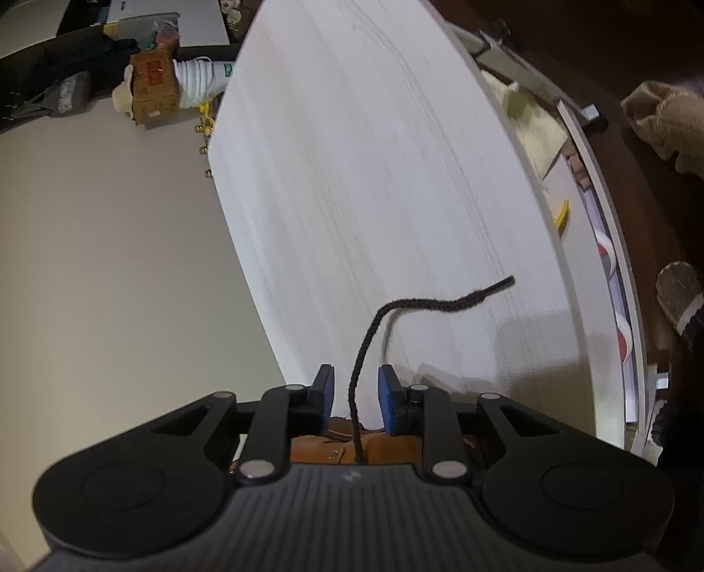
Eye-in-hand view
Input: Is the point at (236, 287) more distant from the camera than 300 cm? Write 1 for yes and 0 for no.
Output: 0
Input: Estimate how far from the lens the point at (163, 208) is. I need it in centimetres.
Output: Approx. 156.2 cm
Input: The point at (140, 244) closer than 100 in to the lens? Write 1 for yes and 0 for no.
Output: 1
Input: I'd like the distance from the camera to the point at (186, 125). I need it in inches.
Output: Approx. 65.2 in
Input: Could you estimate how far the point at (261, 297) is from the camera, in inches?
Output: Approx. 21.5 in
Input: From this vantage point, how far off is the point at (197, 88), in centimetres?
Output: Approx. 145.2 cm
